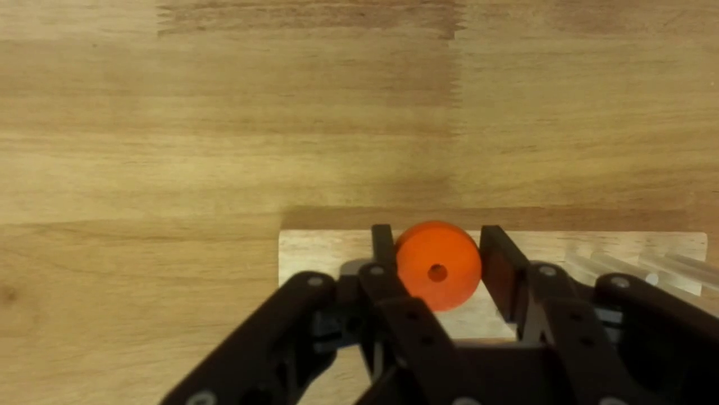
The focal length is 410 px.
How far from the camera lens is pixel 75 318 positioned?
7.38 inches

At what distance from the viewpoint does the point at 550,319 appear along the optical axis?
0.095m

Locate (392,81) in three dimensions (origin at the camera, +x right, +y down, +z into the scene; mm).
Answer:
(15, -57, 190)

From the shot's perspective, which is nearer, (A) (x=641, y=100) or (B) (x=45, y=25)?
(B) (x=45, y=25)

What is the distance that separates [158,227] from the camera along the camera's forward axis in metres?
0.186

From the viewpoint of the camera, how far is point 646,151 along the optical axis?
210 millimetres

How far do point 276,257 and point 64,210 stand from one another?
0.094m

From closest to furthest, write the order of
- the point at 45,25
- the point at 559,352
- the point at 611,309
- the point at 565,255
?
the point at 559,352 → the point at 611,309 → the point at 45,25 → the point at 565,255

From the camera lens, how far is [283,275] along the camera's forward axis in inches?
7.49

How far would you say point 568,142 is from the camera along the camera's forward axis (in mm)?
204

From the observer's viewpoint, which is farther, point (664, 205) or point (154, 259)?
point (664, 205)

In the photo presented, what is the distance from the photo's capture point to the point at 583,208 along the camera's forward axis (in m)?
0.210

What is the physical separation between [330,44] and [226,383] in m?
0.148

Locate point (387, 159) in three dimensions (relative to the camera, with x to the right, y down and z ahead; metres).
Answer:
(0.013, -0.022, 0.194)

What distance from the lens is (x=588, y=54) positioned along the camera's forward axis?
0.199 m

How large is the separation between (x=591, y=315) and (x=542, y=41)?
0.479ft

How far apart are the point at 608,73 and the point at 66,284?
27.2cm

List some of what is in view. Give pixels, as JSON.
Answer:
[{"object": "orange ring", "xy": [450, 292]}]
